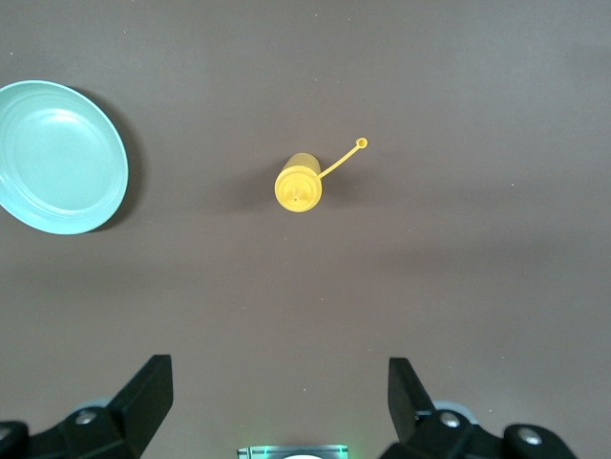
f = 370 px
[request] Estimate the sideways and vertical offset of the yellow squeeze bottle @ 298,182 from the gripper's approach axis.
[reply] 0.004 metres right; 0.084 metres up
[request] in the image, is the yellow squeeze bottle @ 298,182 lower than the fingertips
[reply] no
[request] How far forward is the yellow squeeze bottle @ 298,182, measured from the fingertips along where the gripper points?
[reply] about 0.206 metres
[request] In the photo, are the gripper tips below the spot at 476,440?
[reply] no
